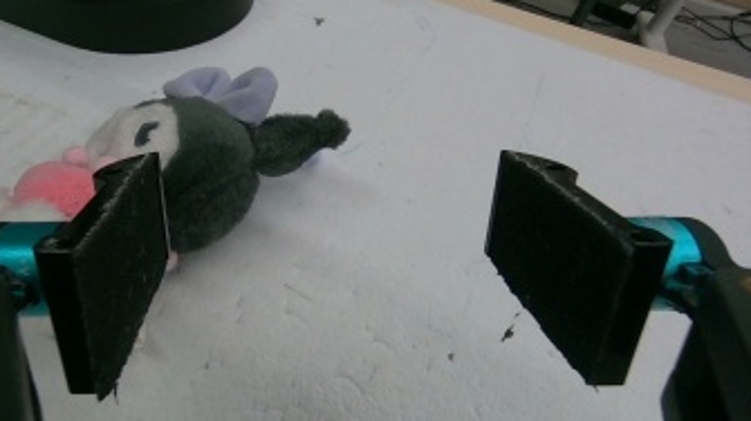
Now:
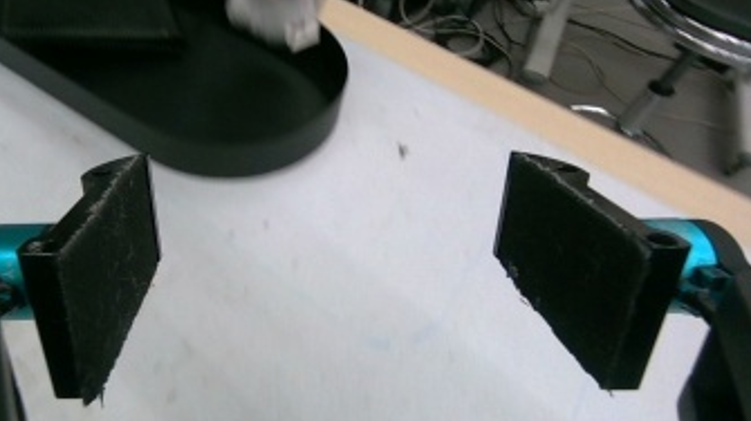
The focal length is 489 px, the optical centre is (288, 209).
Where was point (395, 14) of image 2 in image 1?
hidden
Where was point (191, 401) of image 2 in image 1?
hidden
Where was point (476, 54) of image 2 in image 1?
hidden
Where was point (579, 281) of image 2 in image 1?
on the gripper
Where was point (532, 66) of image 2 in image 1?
hidden
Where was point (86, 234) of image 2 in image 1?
on the gripper
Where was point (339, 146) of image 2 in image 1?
[257, 22]
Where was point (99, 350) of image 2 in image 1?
on the gripper
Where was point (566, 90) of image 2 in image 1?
hidden
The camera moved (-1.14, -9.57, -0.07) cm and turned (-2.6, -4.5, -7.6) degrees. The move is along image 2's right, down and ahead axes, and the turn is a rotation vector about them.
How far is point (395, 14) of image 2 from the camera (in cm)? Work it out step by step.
Same point in image 1: hidden, so can't triangulate
Depth ≈ 152.1 cm
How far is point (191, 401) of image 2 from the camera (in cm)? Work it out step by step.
Same point in image 1: hidden, so can't triangulate
Depth ≈ 20.9 cm
